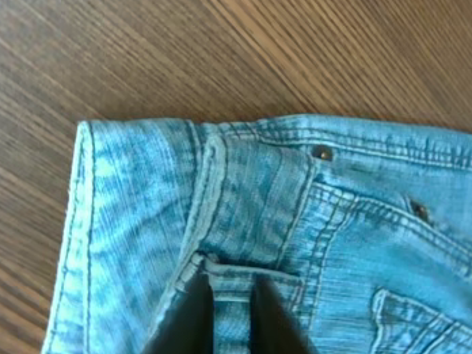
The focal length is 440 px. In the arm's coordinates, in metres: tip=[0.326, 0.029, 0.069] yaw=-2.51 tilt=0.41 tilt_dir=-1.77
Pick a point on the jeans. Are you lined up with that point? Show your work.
Jeans: pixel (459, 254)
Going straight down, the gripper lands at: (173, 196)
Gap right in the image: about 0.145 m
Gap up in the image: about -0.044 m
Image right, in the arm's axes = (cos(yaw), sin(yaw)) = (cos(-2.51), sin(-2.51)) = (-0.807, -0.590)
Image up, in the arm's axes = (-sin(yaw), cos(yaw)) = (0.590, -0.807)
Move = gap right * image right + gap up * image up = 0.145 * (-0.807, -0.590) + (-0.044) * (0.590, -0.807) = (-0.143, -0.050) m
New position = tip + move = (0.326, 0.029) + (-0.143, -0.050) = (0.183, -0.021) m
Length of the move = sqrt((-0.143)^2 + (-0.050)^2) = 0.151 m
Lined up (within 0.02 m)? 0.151 >= 0.02, so no
